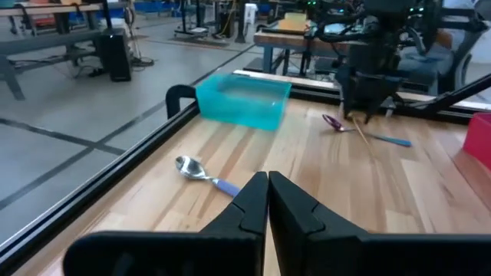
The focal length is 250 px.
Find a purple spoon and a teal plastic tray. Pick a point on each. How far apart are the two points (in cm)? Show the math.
Purple spoon: pixel (333, 122), depth ≈ 53.4 cm
Teal plastic tray: pixel (241, 100), depth ≈ 49.4 cm
Gap across the image ≈ 20.1 cm
Depth gap = 53.4 - 49.4 = 4.0 cm
Total distance = √(gap across the image² + depth gap²) = √(20.1² + 4.0²) = 20.5 cm
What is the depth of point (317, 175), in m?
0.39
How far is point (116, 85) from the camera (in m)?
3.00
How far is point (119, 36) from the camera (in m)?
2.93
